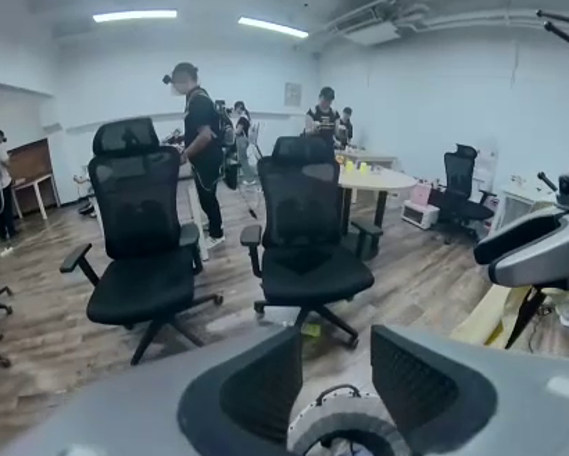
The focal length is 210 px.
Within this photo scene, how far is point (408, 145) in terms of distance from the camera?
280.0cm

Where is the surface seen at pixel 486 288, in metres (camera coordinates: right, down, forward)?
(1.634, 0.526, 1.186)

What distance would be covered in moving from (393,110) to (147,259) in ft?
12.414

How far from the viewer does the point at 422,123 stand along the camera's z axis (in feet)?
8.156

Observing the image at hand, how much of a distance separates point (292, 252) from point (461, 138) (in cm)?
278.9

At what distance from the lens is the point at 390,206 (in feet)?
9.507

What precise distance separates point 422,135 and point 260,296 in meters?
3.120

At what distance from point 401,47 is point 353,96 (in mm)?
1359

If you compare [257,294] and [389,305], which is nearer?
[389,305]

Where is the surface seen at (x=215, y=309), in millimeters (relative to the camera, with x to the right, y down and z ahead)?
(-458, 521, 1328)

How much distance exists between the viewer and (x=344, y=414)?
0.529 metres

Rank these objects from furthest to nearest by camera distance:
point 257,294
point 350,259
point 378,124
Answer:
point 378,124 → point 257,294 → point 350,259

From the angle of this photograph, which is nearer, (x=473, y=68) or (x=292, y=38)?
(x=473, y=68)

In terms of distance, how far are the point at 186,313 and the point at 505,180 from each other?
11.334ft

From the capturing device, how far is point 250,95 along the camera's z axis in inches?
159.05

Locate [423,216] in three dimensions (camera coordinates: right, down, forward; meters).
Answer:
(1.668, -0.144, 2.148)

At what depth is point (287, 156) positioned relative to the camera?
4.075ft

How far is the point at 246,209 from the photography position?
9.510 feet

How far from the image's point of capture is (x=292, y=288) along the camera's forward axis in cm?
83.3

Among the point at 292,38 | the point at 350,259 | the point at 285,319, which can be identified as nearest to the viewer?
the point at 350,259

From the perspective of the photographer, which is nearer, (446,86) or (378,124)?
(446,86)

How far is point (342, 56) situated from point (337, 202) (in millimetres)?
4347

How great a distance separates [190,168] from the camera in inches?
67.85
